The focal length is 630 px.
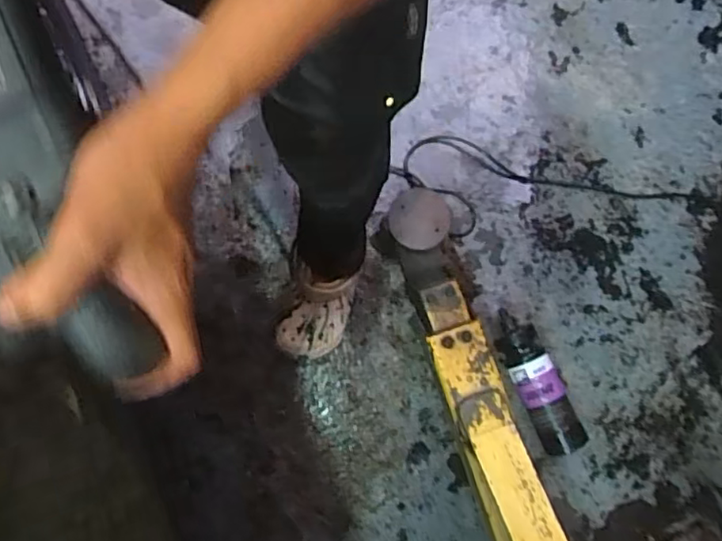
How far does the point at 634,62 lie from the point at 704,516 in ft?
3.01

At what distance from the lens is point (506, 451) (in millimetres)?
1016

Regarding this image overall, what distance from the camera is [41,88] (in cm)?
31.8

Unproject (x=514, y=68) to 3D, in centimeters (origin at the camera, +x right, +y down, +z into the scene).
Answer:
(32.5, -42.7, 132.5)

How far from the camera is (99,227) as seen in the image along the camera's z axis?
0.28m

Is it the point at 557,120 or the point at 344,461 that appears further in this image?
the point at 557,120

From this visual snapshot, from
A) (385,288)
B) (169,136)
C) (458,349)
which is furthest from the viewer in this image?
(385,288)

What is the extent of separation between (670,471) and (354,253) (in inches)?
27.89

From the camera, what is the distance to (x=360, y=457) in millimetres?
1168

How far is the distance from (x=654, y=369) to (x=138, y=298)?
3.616 feet

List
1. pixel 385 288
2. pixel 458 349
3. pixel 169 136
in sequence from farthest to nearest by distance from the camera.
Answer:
1. pixel 385 288
2. pixel 458 349
3. pixel 169 136

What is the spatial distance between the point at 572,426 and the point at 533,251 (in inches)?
13.61

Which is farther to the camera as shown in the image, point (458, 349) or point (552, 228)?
point (552, 228)

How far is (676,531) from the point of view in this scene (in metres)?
1.11

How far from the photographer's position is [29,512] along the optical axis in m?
0.83

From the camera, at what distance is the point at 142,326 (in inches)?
12.47

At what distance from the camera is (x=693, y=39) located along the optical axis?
4.396 ft

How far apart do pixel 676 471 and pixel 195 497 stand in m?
0.88

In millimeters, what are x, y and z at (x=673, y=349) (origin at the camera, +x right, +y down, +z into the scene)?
(591, 149, 1187)

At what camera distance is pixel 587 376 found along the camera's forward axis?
1199mm

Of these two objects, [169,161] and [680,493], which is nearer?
[169,161]

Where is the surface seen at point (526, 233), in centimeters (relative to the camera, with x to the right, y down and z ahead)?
(33.0, -7.4, 125.5)

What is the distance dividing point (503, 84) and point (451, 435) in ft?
2.38
